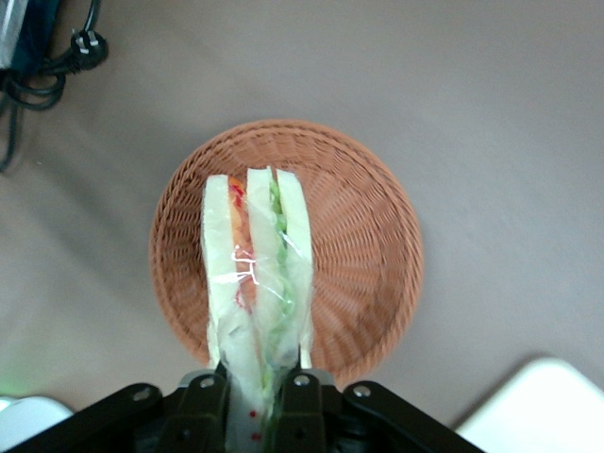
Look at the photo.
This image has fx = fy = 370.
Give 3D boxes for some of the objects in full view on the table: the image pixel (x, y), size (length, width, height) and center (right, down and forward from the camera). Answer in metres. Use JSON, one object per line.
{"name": "black power plug", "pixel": [90, 49], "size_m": [0.055, 0.030, 0.026], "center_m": [-0.255, -0.205, 0.438]}

